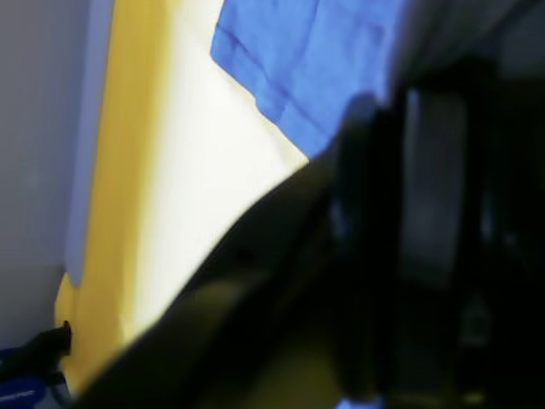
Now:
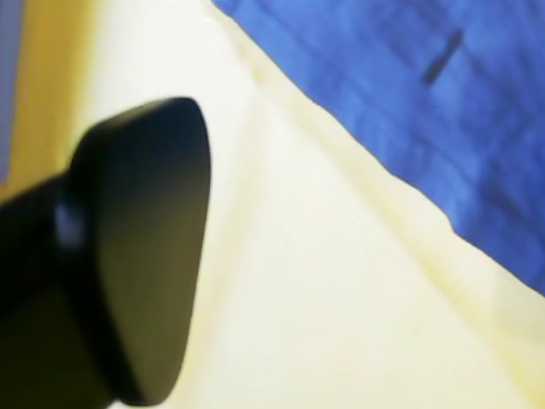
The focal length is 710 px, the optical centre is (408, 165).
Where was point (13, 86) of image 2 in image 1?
[90, 195]
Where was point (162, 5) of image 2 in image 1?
[217, 116]
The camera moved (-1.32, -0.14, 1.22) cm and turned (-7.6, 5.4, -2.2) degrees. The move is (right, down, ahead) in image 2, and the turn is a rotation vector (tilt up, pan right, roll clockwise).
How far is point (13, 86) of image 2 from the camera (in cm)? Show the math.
Same point in image 1: (90, 195)
Lens distortion: small
Corrected for the turn = (90, 195) rotated by (7.6, -5.4, 2.2) degrees = (5, 85)
Parallax in x = 5 - 13 = -8 px, too small to triangulate
Depth ≈ 59.6 cm
